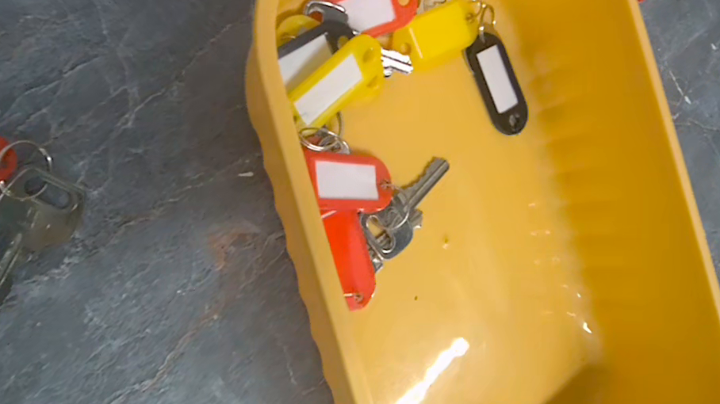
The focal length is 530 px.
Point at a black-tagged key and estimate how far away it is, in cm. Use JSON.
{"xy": [488, 56], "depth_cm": 25.7}
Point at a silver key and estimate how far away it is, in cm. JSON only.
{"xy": [38, 208], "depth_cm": 17.4}
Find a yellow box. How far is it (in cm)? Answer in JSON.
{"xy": [545, 317], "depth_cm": 25.9}
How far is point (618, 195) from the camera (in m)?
0.25
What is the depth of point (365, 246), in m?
0.21
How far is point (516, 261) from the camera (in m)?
0.26
